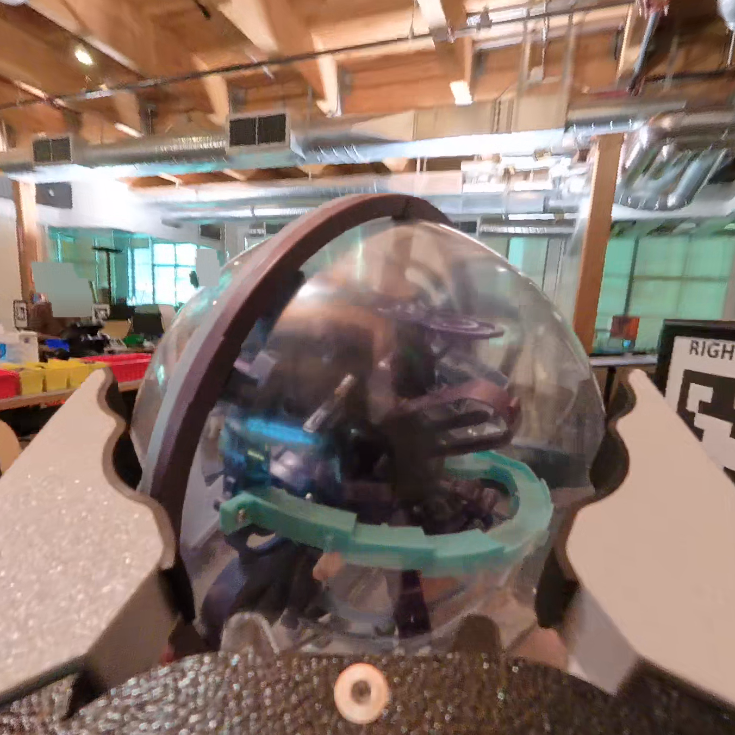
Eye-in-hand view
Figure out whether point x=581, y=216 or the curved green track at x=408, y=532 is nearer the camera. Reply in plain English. the curved green track at x=408, y=532
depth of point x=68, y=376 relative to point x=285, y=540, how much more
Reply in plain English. Point x=68, y=376 is farther by 188.5 cm.
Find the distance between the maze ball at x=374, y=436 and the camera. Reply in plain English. That's 11.8 cm.
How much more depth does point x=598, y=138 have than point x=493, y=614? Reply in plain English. Point x=598, y=138 is farther by 358.6 cm.
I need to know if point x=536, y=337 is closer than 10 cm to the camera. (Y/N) N
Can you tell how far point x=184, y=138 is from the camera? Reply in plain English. About 448.8 cm from the camera.
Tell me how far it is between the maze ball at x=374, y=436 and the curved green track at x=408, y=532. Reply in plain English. Estimated: 2.6 cm.
